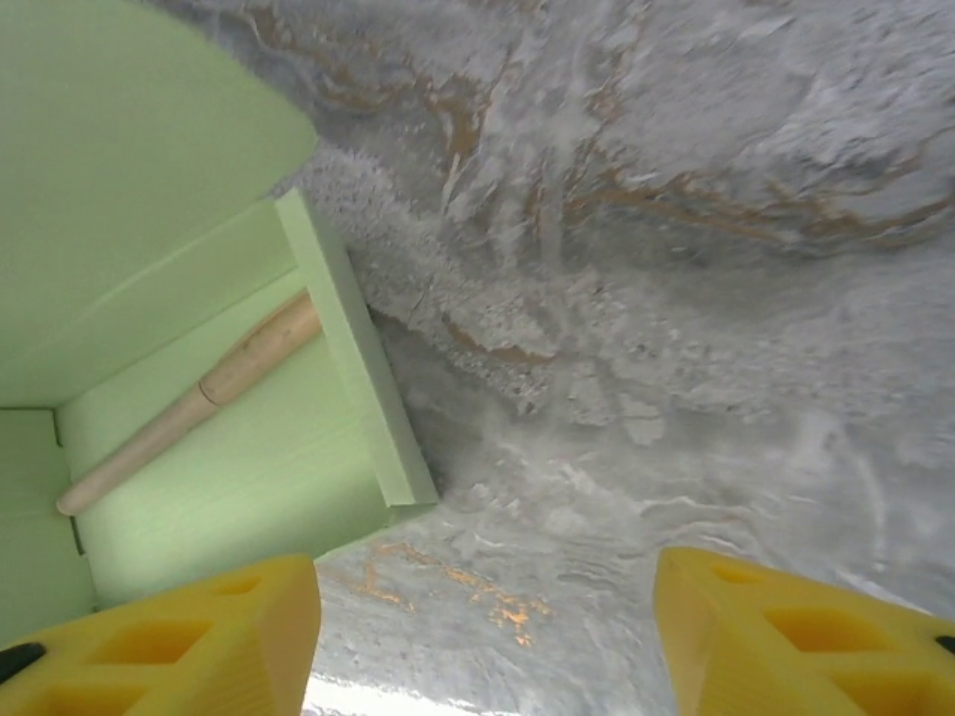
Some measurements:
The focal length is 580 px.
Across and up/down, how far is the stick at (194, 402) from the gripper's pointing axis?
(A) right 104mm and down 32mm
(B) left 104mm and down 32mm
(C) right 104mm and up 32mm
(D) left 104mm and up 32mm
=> (B) left 104mm and down 32mm
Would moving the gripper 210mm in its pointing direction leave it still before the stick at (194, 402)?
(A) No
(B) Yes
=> (A) No
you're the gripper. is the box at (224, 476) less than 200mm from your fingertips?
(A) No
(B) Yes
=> (B) Yes
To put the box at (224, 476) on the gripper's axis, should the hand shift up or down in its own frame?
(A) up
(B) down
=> (B) down
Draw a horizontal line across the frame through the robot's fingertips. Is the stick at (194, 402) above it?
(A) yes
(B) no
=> (A) yes
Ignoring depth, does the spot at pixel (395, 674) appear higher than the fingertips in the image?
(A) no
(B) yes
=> (A) no
